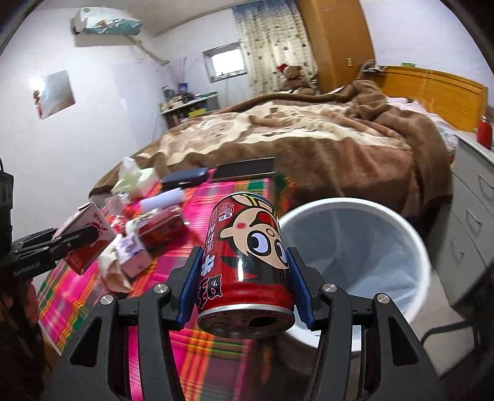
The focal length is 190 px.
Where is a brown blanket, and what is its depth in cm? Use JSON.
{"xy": [343, 144], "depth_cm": 55.9}
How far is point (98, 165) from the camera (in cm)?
133.1
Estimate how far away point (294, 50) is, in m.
1.81
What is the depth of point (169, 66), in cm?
213.5
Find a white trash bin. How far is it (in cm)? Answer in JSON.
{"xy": [362, 247], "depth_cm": 28.5}
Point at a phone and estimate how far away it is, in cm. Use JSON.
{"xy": [258, 167], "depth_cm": 44.0}
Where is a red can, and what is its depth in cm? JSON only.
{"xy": [244, 295], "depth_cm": 7.6}
